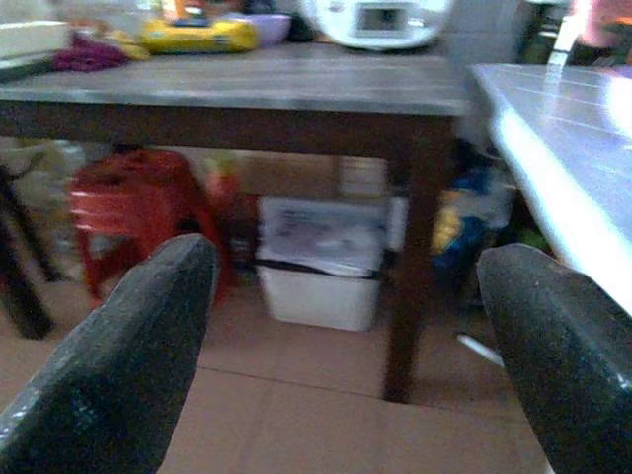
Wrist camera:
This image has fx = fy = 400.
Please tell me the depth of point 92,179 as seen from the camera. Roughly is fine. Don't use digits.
Ninety-two centimetres.
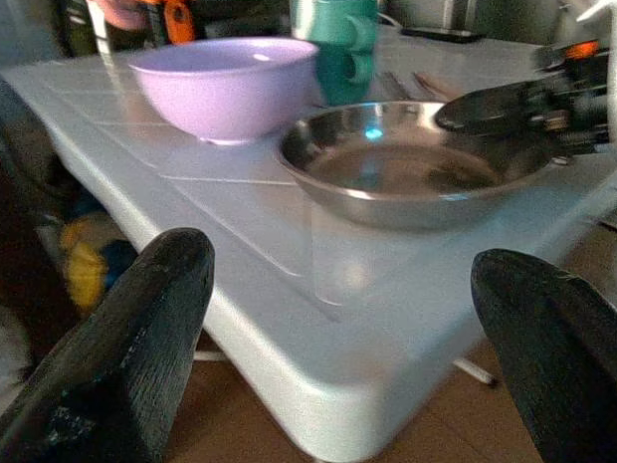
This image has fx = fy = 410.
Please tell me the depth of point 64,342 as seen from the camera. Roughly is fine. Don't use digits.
Six centimetres.
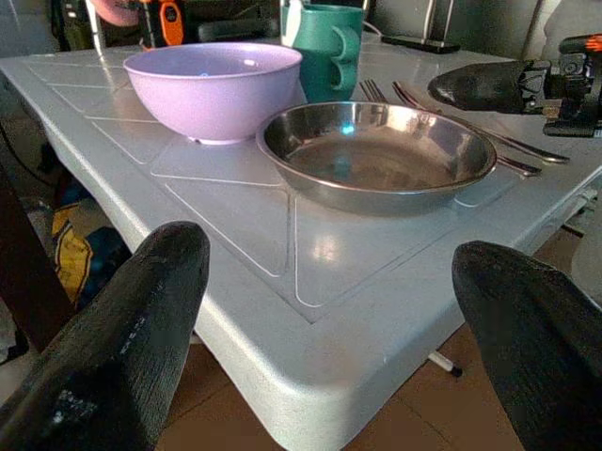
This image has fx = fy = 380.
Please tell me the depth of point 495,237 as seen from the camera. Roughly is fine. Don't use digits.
Twenty-two centimetres.
